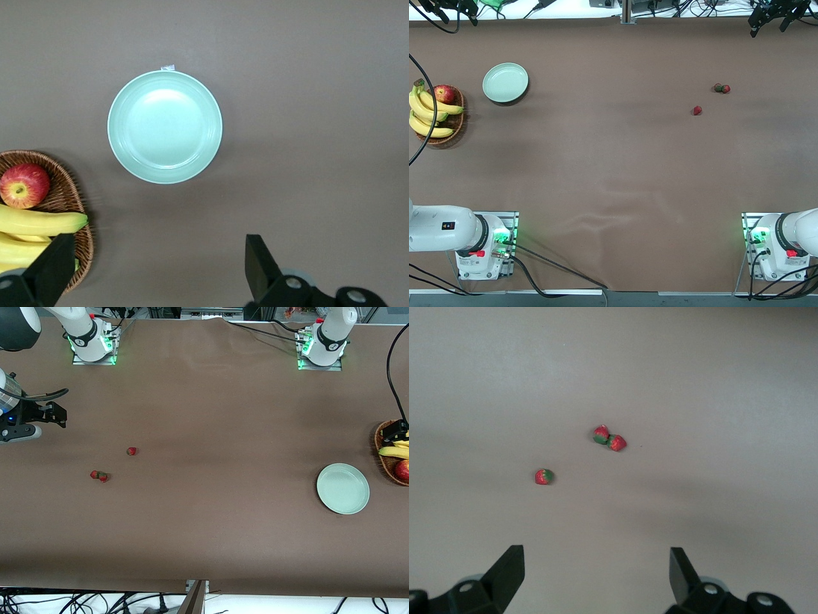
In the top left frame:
Q1. Which way is the red apple @ (23, 185), left or right of the gripper jaws?
A1. left

Q2. Which way is the wicker basket @ (28, 156), left or right of the gripper jaws?
A2. left

Q3. How much farther forward along the tool axis is the mint-green plate @ (166, 128) than the fingertips (cm)? Just the number.
A3. 36

